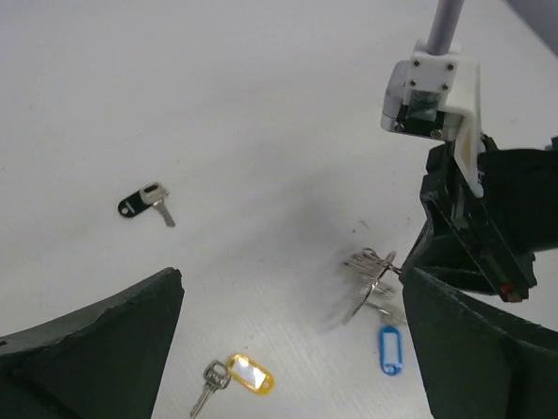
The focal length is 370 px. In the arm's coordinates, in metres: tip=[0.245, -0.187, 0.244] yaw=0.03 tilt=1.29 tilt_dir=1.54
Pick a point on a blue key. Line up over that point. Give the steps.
Blue key: at (390, 339)
Where the gripper would land: (246, 341)
Gap right in the picture ~ 0.147 m
Gap up in the picture ~ 0.007 m
Picture right, in the arm's axes = (cos(yaw), sin(yaw)) = (cos(0.03), sin(0.03)) = (1.000, 0.030)
Picture up, in the arm's axes = (-sin(yaw), cos(yaw)) = (-0.030, 1.000)
Move = gap right * picture right + gap up * picture up = 0.147 * (1.000, 0.030) + 0.007 * (-0.030, 1.000) = (0.147, 0.011) m
Goal = tip + move = (0.245, -0.187) + (0.147, 0.011) = (0.392, -0.176) m
Distance to move = sqrt(0.147**2 + 0.011**2) = 0.147 m
Lined up to begin with (within 0.02 m)? 0.147 >= 0.02, so no
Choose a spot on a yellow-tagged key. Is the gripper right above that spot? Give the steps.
Yellow-tagged key: at (250, 373)
Where the gripper would land: (246, 341)
Gap right in the picture ~ 0.004 m
Gap up in the picture ~ -0.028 m
Picture right, in the arm's axes = (cos(yaw), sin(yaw)) = (cos(0.03), sin(0.03)) = (1.000, 0.030)
Picture up, in the arm's axes = (-sin(yaw), cos(yaw)) = (-0.030, 1.000)
Move = gap right * picture right + gap up * picture up = 0.004 * (1.000, 0.030) + (-0.028) * (-0.030, 1.000) = (0.005, -0.028) m
Goal = tip + move = (0.245, -0.187) + (0.005, -0.028) = (0.250, -0.215) m
Distance to move = sqrt(0.005**2 + (-0.028)**2) = 0.028 m
Lined up (within 0.02 m)? 0.028 >= 0.02, so no
